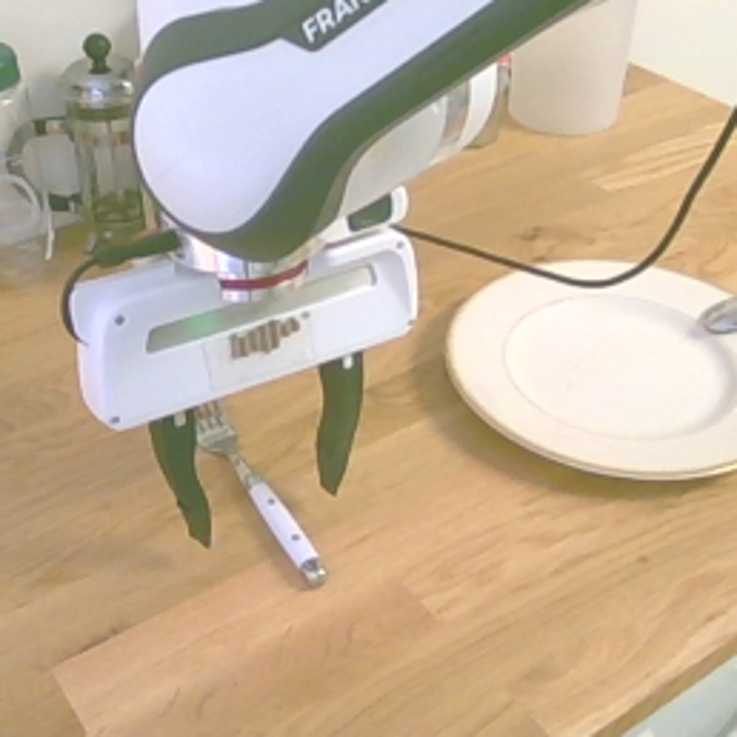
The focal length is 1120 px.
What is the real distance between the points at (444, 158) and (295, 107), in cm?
12.3
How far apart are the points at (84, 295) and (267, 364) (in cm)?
11.1
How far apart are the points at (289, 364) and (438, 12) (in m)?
0.298
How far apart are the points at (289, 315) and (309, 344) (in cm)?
2.4
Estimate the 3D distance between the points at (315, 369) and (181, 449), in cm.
9.8
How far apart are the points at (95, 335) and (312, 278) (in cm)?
12.6
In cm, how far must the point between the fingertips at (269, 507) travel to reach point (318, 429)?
5.6
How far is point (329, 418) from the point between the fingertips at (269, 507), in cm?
6.8
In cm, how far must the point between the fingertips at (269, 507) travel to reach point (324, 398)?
7.7
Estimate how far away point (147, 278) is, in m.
0.575
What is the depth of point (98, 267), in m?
0.560
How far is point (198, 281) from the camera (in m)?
0.578
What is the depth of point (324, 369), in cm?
65.7
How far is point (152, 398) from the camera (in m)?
0.591
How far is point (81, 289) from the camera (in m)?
0.562
